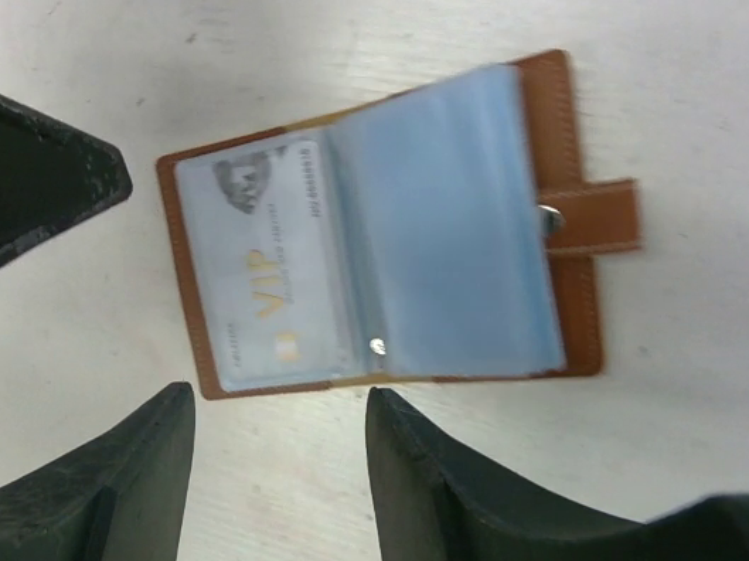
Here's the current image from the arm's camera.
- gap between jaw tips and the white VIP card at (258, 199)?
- about 107 millimeters
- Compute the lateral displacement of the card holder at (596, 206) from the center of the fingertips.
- 98 millimeters to the right
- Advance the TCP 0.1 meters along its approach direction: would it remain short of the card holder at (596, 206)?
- no
